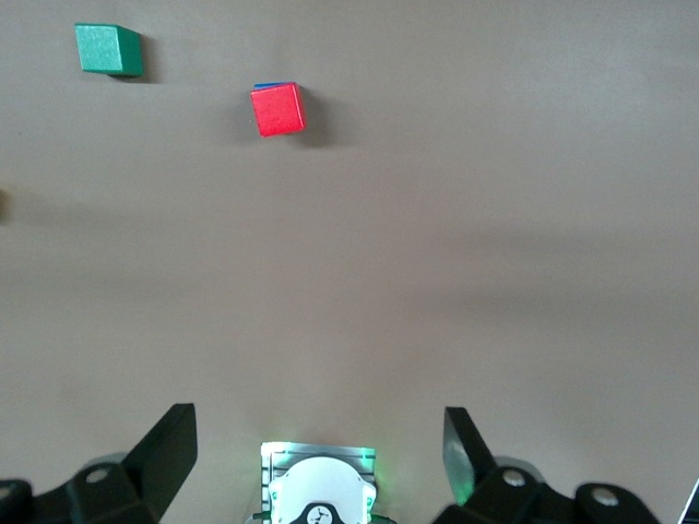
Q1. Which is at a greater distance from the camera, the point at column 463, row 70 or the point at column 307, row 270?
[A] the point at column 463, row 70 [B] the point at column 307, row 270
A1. B

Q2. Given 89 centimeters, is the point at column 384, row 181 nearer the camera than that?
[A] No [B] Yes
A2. B

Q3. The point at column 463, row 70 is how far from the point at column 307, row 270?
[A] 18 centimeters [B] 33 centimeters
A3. B

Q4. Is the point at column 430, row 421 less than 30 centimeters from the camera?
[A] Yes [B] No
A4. B

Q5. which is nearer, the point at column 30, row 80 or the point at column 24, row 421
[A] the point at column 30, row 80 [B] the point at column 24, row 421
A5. A

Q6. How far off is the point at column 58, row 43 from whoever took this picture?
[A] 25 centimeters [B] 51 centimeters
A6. B

